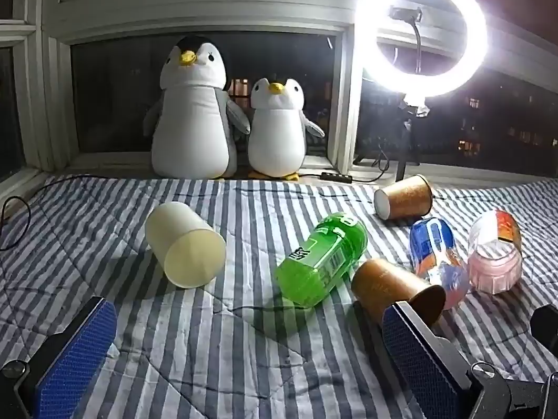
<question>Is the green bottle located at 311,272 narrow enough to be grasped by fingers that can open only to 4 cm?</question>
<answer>no</answer>
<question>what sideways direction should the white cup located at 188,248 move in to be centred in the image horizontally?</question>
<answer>right</answer>
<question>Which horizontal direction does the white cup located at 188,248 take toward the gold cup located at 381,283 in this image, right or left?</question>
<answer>right</answer>
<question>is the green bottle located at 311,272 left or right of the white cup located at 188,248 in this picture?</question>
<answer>right</answer>
